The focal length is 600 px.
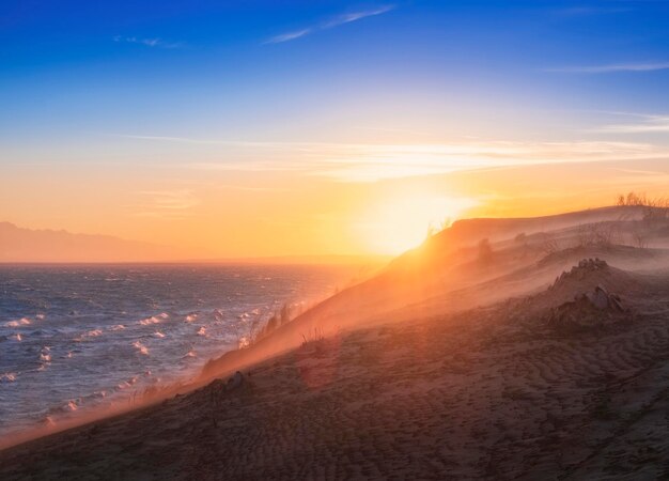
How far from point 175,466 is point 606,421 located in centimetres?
798

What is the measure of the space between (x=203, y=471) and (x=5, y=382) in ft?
83.0

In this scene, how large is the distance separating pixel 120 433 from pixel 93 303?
65.2 metres

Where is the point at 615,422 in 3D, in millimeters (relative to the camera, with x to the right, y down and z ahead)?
(4157, 2700, 8859)

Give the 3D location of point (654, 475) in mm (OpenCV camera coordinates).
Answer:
(3434, 2517, 6414)

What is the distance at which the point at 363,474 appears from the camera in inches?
368

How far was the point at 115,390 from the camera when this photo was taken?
29703mm

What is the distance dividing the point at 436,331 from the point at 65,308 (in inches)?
2475

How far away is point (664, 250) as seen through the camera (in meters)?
26.0

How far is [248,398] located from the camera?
50.9 feet

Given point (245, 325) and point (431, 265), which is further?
point (245, 325)

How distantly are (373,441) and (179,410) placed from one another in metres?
7.05

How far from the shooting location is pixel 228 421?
13969 millimetres

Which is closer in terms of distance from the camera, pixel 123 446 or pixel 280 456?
pixel 280 456

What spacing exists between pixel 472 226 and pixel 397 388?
36158 millimetres

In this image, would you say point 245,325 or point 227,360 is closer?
point 227,360

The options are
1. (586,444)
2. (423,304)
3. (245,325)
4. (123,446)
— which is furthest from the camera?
(245,325)

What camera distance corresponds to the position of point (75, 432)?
16641 mm

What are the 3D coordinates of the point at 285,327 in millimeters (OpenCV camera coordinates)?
(-2541, 4551, 31234)

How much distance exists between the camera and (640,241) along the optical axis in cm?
2900

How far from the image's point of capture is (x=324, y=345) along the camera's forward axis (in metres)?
19.7

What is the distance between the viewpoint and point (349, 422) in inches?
473

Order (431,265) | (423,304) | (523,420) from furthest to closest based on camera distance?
(431,265), (423,304), (523,420)
